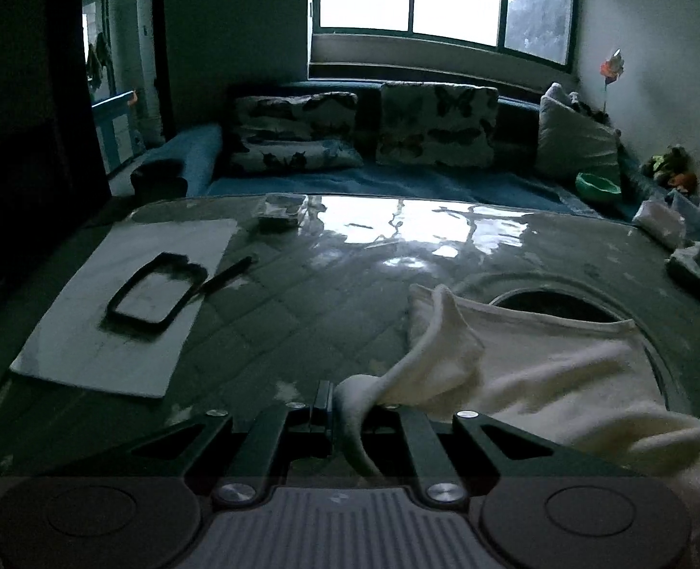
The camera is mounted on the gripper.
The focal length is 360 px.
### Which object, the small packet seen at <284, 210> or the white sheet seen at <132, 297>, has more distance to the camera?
the small packet

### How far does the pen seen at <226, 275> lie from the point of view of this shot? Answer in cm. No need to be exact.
37 cm

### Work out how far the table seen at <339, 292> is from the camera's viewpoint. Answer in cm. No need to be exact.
37 cm

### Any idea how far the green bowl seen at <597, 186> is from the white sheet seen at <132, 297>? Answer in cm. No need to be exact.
199 cm

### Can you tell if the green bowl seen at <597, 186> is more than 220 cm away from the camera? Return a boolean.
false

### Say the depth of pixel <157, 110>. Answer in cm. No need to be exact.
304 cm

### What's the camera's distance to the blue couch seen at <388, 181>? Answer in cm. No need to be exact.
142 cm

